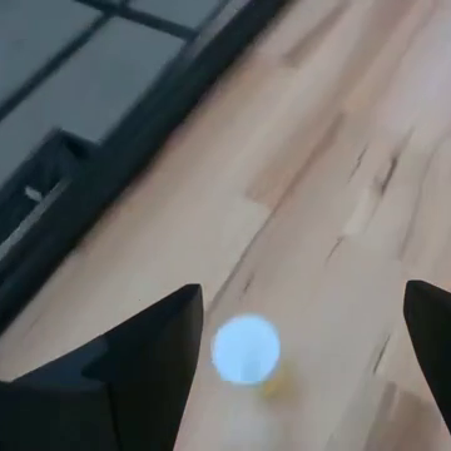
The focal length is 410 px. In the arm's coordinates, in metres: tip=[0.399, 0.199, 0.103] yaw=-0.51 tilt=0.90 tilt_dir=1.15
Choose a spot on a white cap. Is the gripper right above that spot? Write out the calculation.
White cap: at (244, 346)
Going straight down, the gripper lands at: (309, 381)
Offset right in the image ≈ -0.023 m
Offset up in the image ≈ 0.001 m
Image right, in the arm's axes = (cos(yaw), sin(yaw)) = (cos(-0.51), sin(-0.51)) = (0.873, -0.488)
Image up, in the arm's axes = (-sin(yaw), cos(yaw)) = (0.488, 0.873)
Move = offset right × image right + offset up × image up = -0.023 × (0.873, -0.488) + 0.001 × (0.488, 0.873) = (-0.020, 0.012) m
New position = tip + move = (0.399, 0.199) + (-0.020, 0.012) = (0.379, 0.211) m
Length of the move = √((-0.020)² + 0.012²) = 0.023 m
Lined up (within 0.02 m)? 0.023 ≥ 0.02, so no
